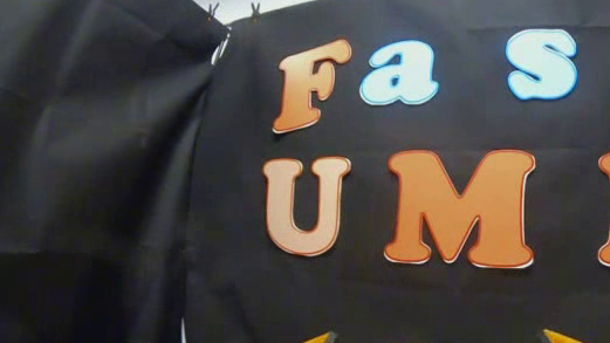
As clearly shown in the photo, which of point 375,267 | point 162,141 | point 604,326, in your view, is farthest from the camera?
point 162,141

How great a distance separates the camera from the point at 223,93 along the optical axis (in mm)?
1410

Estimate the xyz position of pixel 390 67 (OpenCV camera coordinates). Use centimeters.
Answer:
(22.7, -34.1, 103.6)

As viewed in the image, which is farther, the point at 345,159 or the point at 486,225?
the point at 345,159

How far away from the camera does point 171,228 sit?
1.24m

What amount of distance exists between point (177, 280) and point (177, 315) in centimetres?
13.6

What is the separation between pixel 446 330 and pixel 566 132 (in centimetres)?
61.5

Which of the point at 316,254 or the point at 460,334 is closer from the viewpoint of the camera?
the point at 460,334

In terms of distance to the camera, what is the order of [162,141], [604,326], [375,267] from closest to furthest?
[604,326]
[375,267]
[162,141]

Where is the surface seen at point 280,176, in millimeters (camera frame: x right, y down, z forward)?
(-75, 16, 1152)

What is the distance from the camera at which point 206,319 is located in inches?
47.47

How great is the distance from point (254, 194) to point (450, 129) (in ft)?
2.08

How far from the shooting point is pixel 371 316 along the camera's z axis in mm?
894

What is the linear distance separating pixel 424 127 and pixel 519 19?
45.7 cm

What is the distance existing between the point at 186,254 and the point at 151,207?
0.762 feet

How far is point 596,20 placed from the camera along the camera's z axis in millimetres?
743

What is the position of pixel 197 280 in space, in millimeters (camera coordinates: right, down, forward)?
(-398, 413, 1258)

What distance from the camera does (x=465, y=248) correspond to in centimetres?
80.4

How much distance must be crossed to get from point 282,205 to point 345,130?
30.6 centimetres

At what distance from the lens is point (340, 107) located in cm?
110.1

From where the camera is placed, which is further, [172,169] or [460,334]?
[172,169]

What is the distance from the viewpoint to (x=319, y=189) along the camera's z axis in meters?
1.07

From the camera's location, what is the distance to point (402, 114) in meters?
0.99
